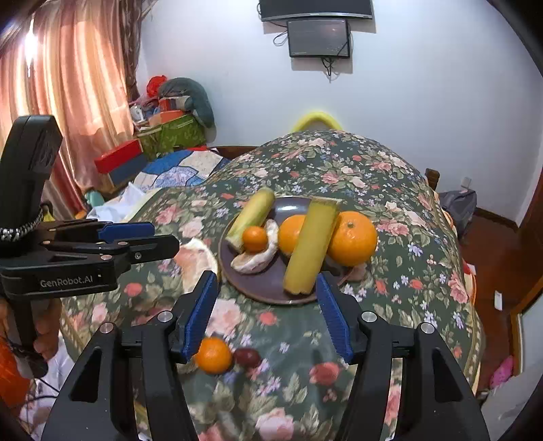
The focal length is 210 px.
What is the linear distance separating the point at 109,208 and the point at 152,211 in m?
0.44

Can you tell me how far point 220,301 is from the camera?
0.24 m

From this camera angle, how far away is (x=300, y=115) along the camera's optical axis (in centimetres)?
134.6

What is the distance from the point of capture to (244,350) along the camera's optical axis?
176mm

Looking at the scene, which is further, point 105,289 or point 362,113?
point 362,113

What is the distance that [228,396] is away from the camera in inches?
5.69

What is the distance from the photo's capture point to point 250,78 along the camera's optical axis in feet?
4.18

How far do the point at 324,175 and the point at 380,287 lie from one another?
337 millimetres

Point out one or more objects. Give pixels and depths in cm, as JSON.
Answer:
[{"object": "dark plate", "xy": [268, 288], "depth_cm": 24.7}, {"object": "floral tablecloth", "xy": [390, 204], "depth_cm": 36.7}]

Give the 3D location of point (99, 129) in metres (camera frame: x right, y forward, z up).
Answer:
(-1.357, 1.178, 0.780)

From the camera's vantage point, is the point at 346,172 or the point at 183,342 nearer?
the point at 183,342

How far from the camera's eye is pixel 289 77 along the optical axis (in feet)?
3.88

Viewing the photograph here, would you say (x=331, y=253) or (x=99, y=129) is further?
(x=99, y=129)

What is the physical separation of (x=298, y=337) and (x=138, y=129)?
1.86 metres

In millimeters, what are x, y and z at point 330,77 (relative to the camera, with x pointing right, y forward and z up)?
(427, 1083, 967)

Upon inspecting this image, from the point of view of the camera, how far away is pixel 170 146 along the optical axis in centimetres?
141.4

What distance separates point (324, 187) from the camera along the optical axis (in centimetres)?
45.9

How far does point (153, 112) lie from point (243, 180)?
1.49m
